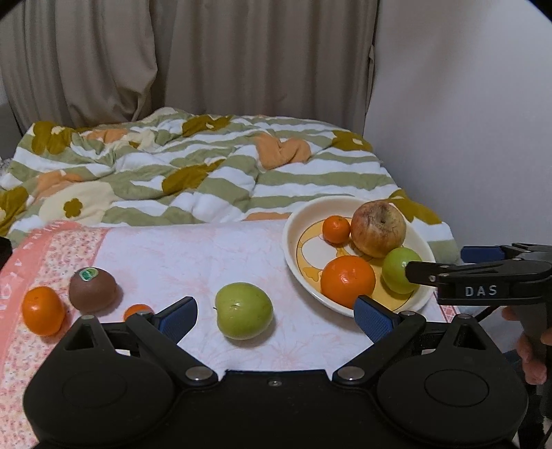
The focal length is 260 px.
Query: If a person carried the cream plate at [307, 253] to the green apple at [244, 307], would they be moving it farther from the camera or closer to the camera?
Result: Closer.
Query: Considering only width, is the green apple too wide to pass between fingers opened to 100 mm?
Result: No.
